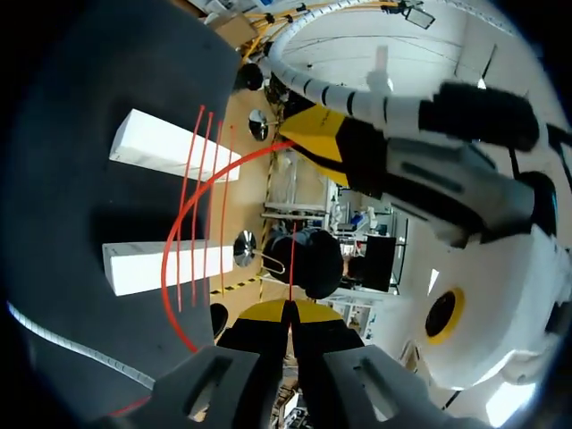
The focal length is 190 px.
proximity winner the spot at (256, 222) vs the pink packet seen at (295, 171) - Not in view
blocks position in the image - (156, 264)
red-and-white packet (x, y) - Red-and-white packet not found
